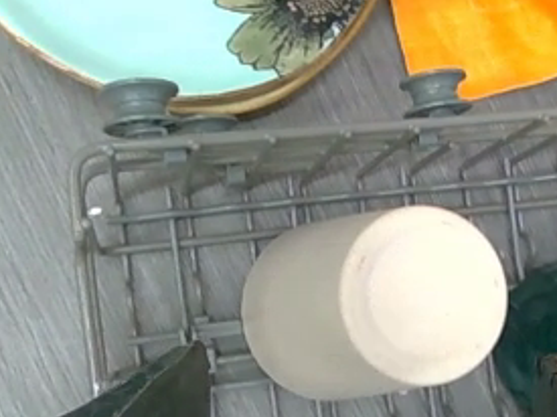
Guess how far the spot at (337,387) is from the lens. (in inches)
11.4 inches
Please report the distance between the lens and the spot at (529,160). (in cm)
42.3 centimetres
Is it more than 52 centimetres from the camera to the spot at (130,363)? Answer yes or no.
no
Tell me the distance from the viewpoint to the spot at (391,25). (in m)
0.422 metres
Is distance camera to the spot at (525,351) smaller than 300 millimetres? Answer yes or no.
no
